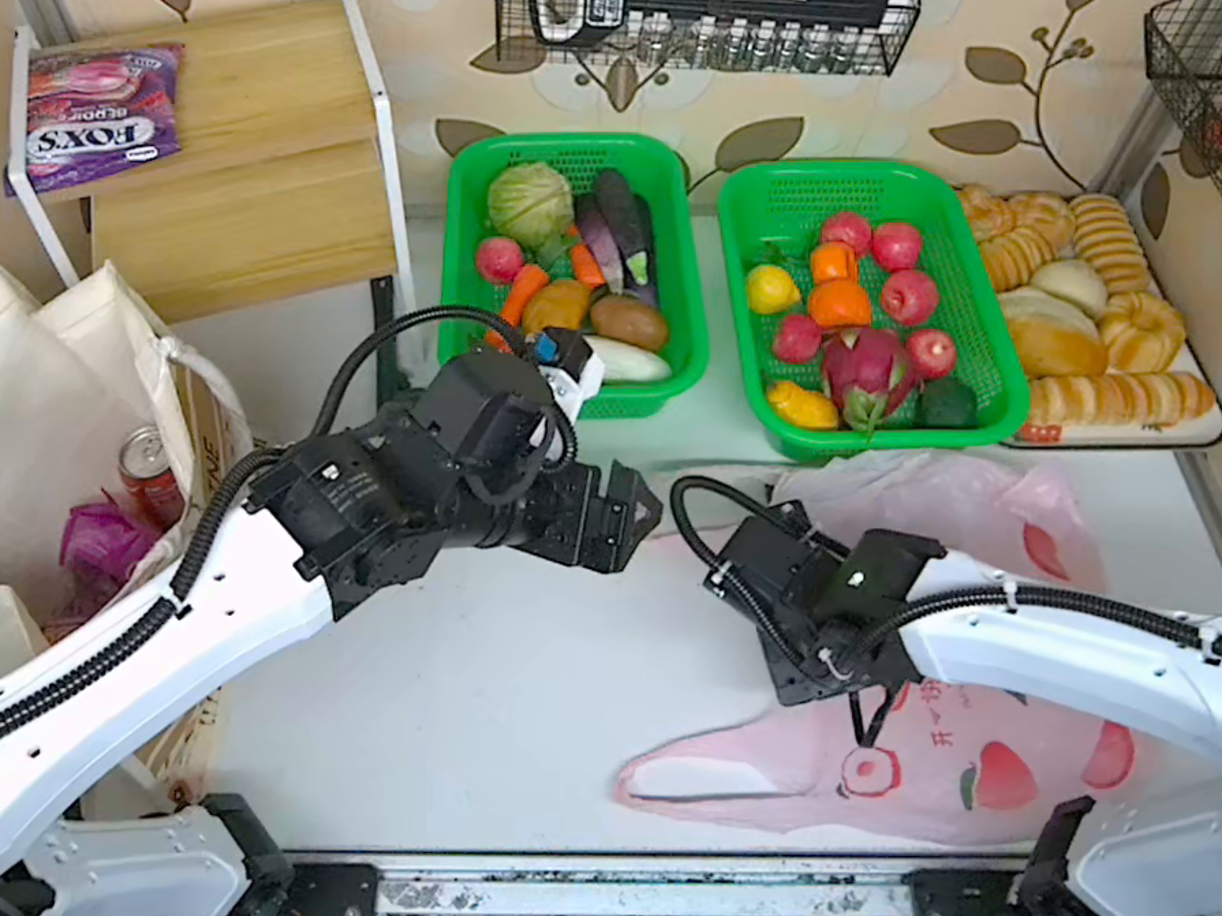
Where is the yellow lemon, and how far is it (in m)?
(770, 290), 1.091 m
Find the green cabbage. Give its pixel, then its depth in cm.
(531, 199), 111.7 cm
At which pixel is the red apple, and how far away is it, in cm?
(911, 299), 106.9 cm
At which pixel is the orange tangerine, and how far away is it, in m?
(840, 302), 1.062 m
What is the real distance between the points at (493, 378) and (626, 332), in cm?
52.4
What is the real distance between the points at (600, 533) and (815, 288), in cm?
53.5
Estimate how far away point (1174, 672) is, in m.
0.475
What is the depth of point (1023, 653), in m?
0.525
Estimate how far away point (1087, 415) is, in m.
1.015
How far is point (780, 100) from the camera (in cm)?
113.9
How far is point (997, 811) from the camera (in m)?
0.779
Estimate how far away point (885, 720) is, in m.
0.657
